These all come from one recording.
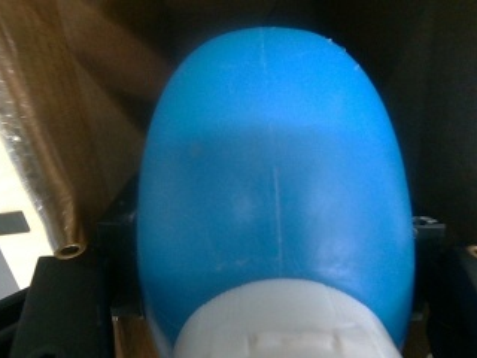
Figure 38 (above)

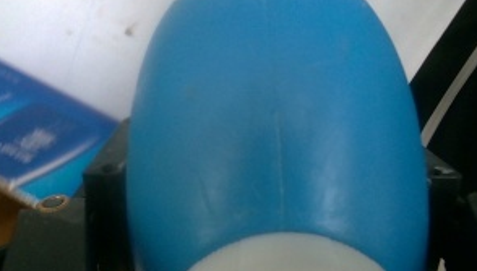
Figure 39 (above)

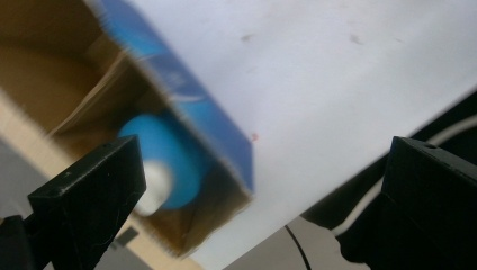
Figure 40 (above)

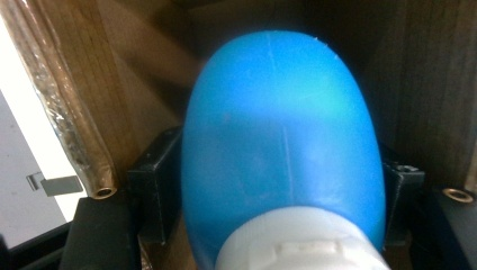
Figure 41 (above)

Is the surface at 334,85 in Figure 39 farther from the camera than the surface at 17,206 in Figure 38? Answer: no
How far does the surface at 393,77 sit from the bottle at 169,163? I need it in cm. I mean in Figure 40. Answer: 32.1 cm
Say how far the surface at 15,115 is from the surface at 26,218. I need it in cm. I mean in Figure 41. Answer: 15.6 cm
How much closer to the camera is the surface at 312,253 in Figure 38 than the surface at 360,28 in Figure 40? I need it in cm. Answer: 25.8 cm
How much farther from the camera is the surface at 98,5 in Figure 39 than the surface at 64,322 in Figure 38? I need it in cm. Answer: 26.1 cm
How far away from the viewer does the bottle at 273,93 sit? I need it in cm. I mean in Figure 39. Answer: 6.8 cm
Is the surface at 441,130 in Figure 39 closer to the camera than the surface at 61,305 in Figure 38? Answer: no
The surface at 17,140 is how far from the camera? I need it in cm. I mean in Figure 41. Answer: 28.4 cm
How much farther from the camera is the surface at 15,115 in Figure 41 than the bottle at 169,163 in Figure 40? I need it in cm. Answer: 6.7 cm
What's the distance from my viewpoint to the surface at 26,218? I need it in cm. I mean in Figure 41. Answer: 32.1 cm
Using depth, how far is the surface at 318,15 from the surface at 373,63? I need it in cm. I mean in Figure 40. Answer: 10.1 cm
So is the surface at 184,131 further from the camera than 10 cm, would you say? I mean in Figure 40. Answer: yes
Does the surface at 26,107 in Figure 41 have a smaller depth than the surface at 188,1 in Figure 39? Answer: no
